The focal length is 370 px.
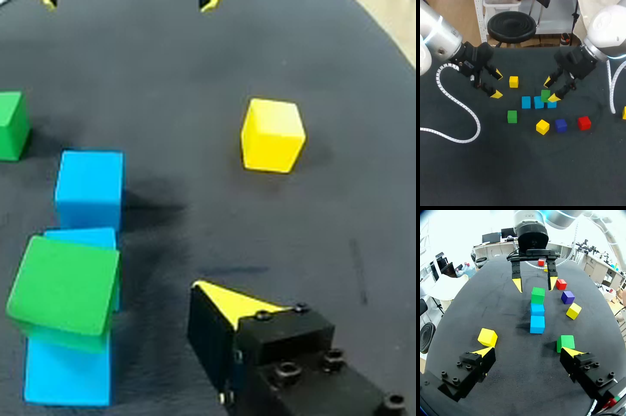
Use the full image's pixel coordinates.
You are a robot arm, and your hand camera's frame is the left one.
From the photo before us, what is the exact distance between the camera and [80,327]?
0.097 meters

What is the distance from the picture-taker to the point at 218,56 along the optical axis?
28.5 cm

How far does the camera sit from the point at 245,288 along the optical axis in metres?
0.177

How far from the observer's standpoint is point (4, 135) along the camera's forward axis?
0.176 meters

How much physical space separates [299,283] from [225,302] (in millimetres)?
95

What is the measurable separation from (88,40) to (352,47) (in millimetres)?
269

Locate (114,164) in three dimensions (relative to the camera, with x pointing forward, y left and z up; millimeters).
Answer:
(167, 44, 20)

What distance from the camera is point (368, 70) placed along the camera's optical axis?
318 mm

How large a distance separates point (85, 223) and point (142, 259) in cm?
3.3

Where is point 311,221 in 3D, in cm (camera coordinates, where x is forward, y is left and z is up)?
(20.7, -6.1, -0.9)

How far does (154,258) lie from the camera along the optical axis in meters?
0.178

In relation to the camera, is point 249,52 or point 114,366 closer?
point 114,366

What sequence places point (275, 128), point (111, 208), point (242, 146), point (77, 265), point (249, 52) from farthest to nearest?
point (249, 52) → point (242, 146) → point (275, 128) → point (111, 208) → point (77, 265)

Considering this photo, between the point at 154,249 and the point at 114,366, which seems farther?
the point at 154,249

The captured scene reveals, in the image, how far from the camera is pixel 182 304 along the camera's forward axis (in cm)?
16.7

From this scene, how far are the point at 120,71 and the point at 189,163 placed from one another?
9.9 centimetres

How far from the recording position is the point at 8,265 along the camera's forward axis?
6.19 inches
